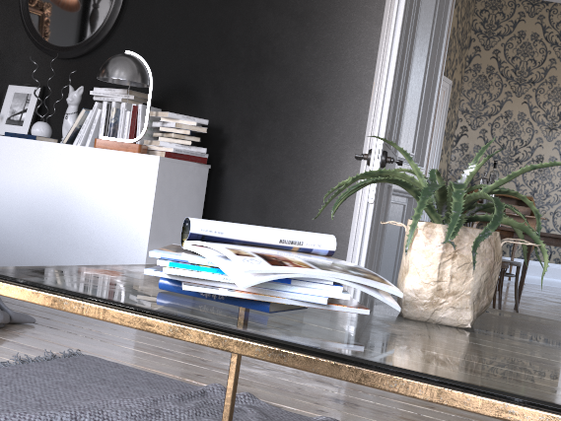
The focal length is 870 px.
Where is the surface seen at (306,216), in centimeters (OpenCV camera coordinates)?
(15, 4, 519)

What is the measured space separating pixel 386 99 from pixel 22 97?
319cm

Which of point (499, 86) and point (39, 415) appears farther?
point (499, 86)

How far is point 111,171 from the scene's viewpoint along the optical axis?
5014 mm

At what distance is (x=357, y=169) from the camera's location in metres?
5.07

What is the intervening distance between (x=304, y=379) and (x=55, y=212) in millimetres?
2163

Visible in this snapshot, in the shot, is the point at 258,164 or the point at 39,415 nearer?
the point at 39,415

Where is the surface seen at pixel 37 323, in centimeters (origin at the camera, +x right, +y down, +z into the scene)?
(-115, 54, 406)

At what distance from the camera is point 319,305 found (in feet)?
4.84

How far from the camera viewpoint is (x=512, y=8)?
12.4 m

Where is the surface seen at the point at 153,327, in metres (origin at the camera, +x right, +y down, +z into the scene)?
(-0.20, 0.18, 1.35)

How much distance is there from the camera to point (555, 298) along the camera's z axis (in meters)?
10.6

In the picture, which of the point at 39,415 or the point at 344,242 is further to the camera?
the point at 344,242

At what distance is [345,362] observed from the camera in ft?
3.97

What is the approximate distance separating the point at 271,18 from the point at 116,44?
1149 millimetres

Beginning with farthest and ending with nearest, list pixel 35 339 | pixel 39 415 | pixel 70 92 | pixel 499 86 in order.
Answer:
pixel 499 86 > pixel 70 92 > pixel 35 339 > pixel 39 415

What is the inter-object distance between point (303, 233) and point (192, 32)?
13.4ft

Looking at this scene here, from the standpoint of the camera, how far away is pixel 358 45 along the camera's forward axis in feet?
16.7

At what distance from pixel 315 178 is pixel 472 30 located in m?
7.91

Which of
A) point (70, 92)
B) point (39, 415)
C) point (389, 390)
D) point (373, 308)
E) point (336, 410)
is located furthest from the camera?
point (70, 92)

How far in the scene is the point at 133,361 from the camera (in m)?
3.57

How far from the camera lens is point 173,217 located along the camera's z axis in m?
5.08

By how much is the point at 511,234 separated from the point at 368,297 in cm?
496
